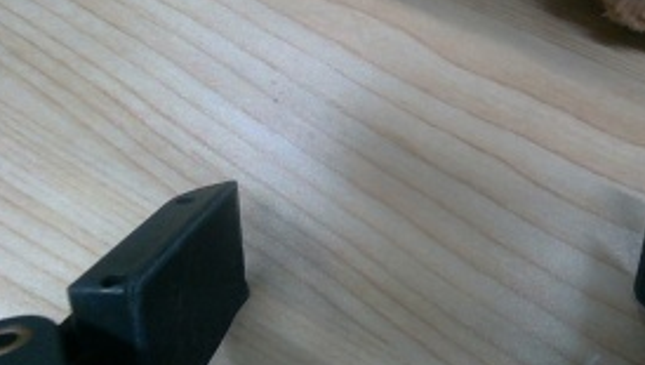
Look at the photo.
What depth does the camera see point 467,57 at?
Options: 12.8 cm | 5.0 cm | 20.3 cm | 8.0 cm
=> 12.8 cm
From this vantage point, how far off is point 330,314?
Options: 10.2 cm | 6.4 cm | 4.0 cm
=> 10.2 cm
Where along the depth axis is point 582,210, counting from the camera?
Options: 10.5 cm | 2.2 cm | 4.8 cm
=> 10.5 cm
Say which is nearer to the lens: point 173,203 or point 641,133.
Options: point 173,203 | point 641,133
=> point 173,203
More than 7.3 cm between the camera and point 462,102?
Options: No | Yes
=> Yes
